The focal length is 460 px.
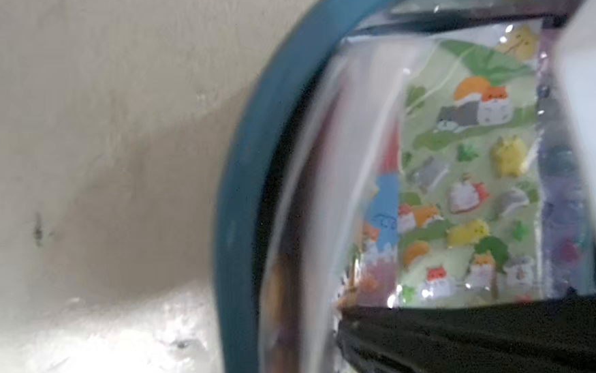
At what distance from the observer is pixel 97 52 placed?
0.122 metres

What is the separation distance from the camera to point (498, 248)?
0.150 meters

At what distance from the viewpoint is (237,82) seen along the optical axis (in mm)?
131

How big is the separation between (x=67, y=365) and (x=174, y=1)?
0.097 meters

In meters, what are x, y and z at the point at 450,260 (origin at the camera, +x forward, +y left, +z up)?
(0.150, -0.052, -0.023)

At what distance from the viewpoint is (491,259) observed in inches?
5.93

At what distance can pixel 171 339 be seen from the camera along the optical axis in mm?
140

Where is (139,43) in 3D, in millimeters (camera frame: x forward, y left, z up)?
(124, 40, 34)

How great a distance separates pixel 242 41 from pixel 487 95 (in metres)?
0.077

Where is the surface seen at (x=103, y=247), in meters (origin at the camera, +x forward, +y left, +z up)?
(0.130, 0.052, -0.016)

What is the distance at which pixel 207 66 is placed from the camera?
5.05 inches

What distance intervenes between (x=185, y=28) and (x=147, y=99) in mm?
20

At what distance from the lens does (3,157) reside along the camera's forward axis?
12.1cm

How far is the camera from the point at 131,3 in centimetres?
12.2

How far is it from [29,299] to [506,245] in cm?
14.3

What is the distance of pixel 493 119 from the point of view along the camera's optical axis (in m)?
0.143

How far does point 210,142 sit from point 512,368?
95 mm
